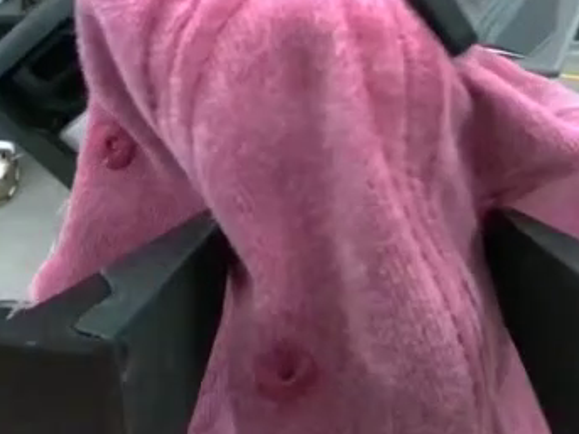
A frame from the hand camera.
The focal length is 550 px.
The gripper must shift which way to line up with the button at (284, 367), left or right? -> left
